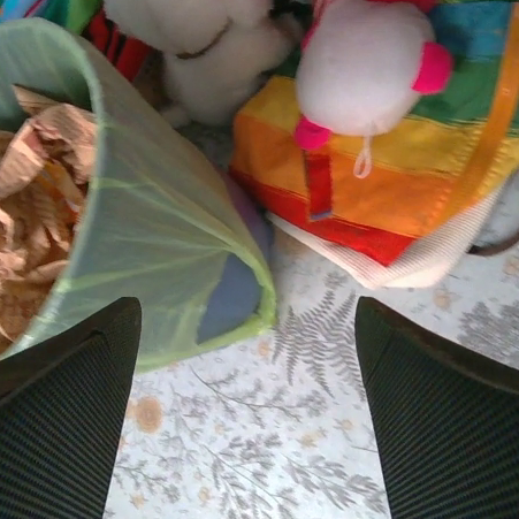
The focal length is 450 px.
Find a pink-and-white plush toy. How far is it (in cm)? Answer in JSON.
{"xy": [372, 55], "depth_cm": 34.2}
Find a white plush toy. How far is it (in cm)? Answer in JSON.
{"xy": [203, 15], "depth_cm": 38.0}
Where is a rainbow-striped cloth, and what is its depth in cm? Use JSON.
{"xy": [466, 136], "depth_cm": 36.6}
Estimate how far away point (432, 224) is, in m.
0.353
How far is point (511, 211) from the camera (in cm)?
37.3
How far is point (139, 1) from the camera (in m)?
0.369
